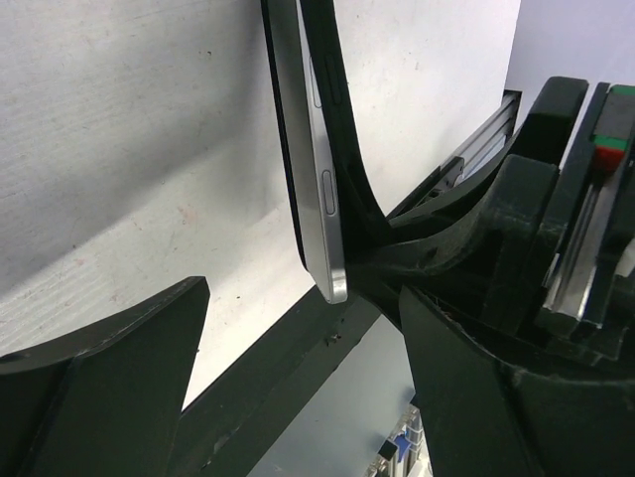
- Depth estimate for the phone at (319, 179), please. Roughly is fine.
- It's 16 centimetres away.
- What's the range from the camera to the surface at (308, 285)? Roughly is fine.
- 32 centimetres.
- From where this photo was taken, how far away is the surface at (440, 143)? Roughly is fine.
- Looks like 44 centimetres.
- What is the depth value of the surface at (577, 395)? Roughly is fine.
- Estimated at 5 centimetres.
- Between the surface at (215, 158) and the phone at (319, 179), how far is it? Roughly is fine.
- Around 7 centimetres, point to point.
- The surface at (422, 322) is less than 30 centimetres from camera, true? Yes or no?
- yes
